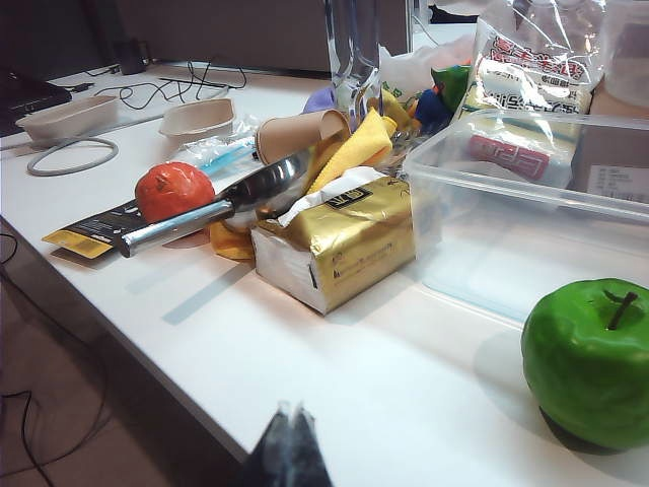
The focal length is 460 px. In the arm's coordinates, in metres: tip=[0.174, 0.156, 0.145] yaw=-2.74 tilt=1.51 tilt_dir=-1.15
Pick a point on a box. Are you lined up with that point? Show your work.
Box: at (527, 193)
Where the gripper would land, going straight down: below the image
Gap right in the image ≈ 0.118 m
Gap up in the image ≈ 0.170 m
Image right, in the arm's axes = (cos(yaw), sin(yaw)) = (cos(-2.74), sin(-2.74)) = (-0.920, -0.391)
Image up, in the arm's axes = (-sin(yaw), cos(yaw)) = (0.391, -0.920)
Move = gap right × image right + gap up × image up = 0.118 × (-0.920, -0.391) + 0.170 × (0.391, -0.920) = (-0.042, -0.203) m
Target = tip + move = (0.174, 0.156) + (-0.042, -0.203) = (0.132, -0.047) m
Length of the move = √((-0.042)² + (-0.203)²) = 0.207 m
Lined up (within 0.02 m)? 0.207 ≥ 0.02, so no
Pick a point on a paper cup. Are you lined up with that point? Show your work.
Paper cup: at (299, 132)
Where the gripper would land, going straight down: below the image
Gap right in the image ≈ -0.035 m
Gap up in the image ≈ 0.446 m
Image right, in the arm's axes = (cos(yaw), sin(yaw)) = (cos(-2.74), sin(-2.74)) = (-0.920, -0.391)
Image up, in the arm's axes = (-sin(yaw), cos(yaw)) = (0.391, -0.920)
Move = gap right × image right + gap up × image up = -0.035 × (-0.920, -0.391) + 0.446 × (0.391, -0.920) = (0.207, -0.397) m
Target = tip + move = (0.174, 0.156) + (0.207, -0.397) = (0.381, -0.241) m
Length of the move = √(0.207² + (-0.397)²) = 0.448 m
Lined up (within 0.02 m)? 0.448 ≥ 0.02, so no
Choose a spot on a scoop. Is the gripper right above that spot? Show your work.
Scoop: at (233, 198)
Where the gripper would land, going straight down: below the image
Gap right in the image ≈ -0.088 m
Gap up in the image ≈ 0.302 m
Image right, in the arm's axes = (cos(yaw), sin(yaw)) = (cos(-2.74), sin(-2.74)) = (-0.920, -0.391)
Image up, in the arm's axes = (-sin(yaw), cos(yaw)) = (0.391, -0.920)
Move = gap right × image right + gap up × image up = -0.088 × (-0.920, -0.391) + 0.302 × (0.391, -0.920) = (0.199, -0.243) m
Target = tip + move = (0.174, 0.156) + (0.199, -0.243) = (0.373, -0.087) m
Length of the move = √(0.199² + (-0.243)²) = 0.314 m
Lined up (within 0.02 m)? 0.314 ≥ 0.02, so no
